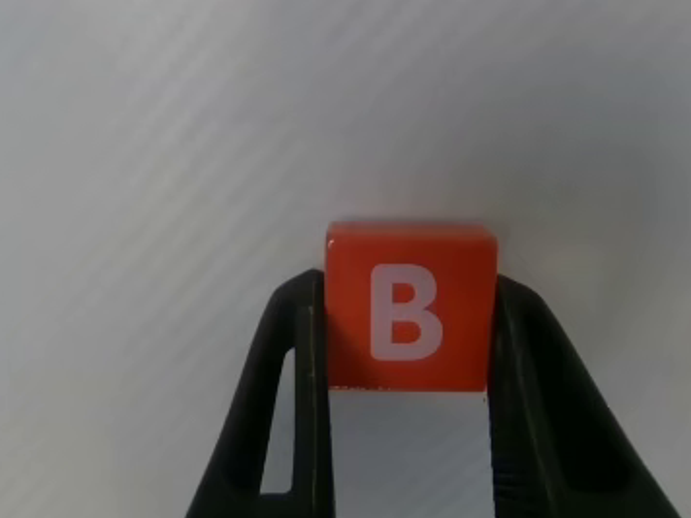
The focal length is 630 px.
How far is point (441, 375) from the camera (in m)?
0.117
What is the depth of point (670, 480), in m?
0.147
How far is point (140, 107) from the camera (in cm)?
11.9
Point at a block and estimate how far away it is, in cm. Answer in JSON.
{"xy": [408, 270], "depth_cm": 11.2}
